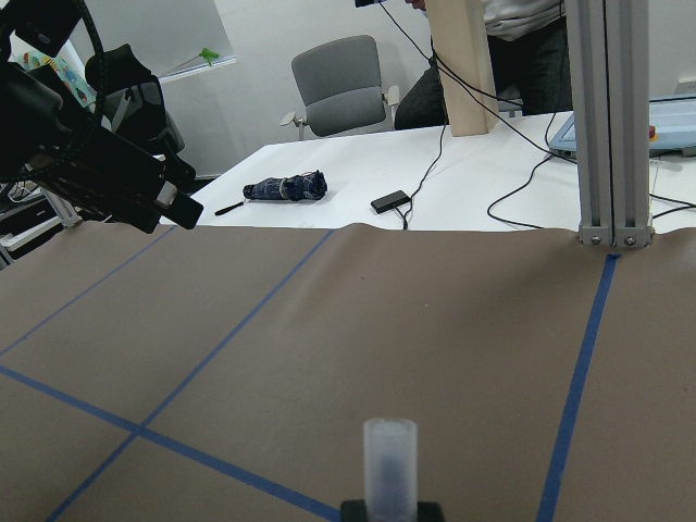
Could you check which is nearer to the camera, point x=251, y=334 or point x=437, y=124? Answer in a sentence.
When point x=251, y=334 and point x=437, y=124 are compared by distance to the camera, the closer is point x=251, y=334.
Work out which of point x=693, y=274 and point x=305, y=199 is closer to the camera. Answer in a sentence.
Between point x=693, y=274 and point x=305, y=199, the one closer to the camera is point x=693, y=274.
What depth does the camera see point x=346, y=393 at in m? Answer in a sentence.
From where the picture was taken, point x=346, y=393 is about 0.486 meters away.
